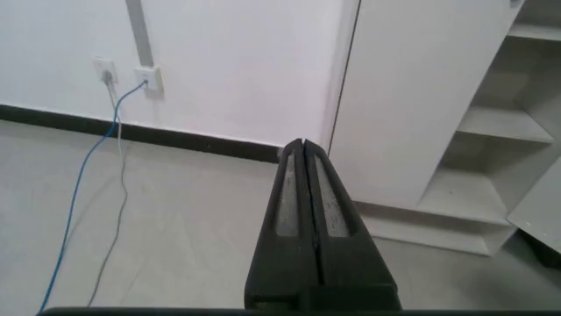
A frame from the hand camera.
Prompt: I need to know: is the point at (470, 196) nearer the camera than the point at (231, 127) is?
Response: Yep

Prompt: I need to know: is the point at (71, 141) nearer the camera than the floor seen at (175, 237) is?
Response: Nope

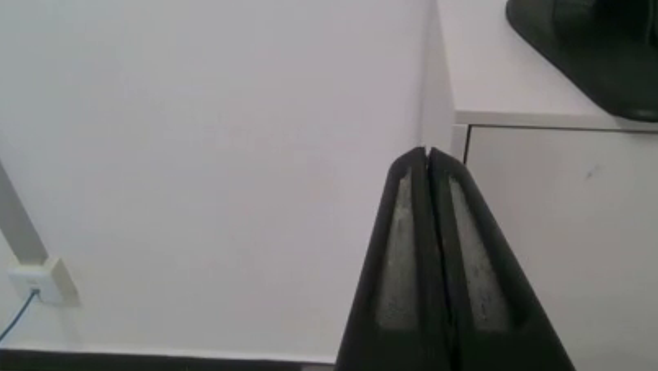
Prompt: I need to know: is the point at (126, 296) nearer the camera than the point at (80, 156) is?
Response: Nope

Prompt: I need to know: is the point at (266, 281) nearer the camera than the point at (61, 89) is?
Response: Nope

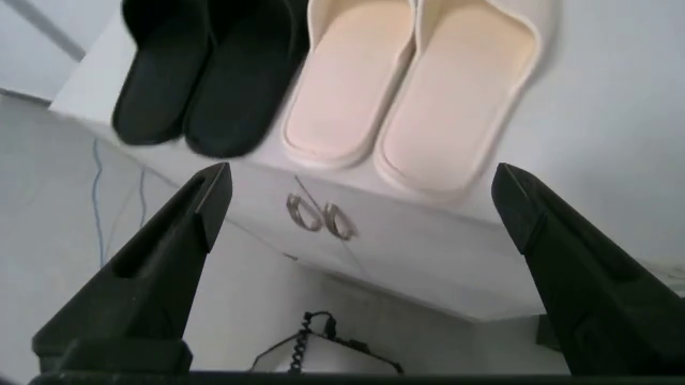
Prompt: I need to know: is the point at (432, 180) nearer the camera than the point at (228, 95) is?
Response: Yep

Prompt: I need to know: is the point at (79, 110) nearer the camera than the point at (561, 183) is?
Response: Nope

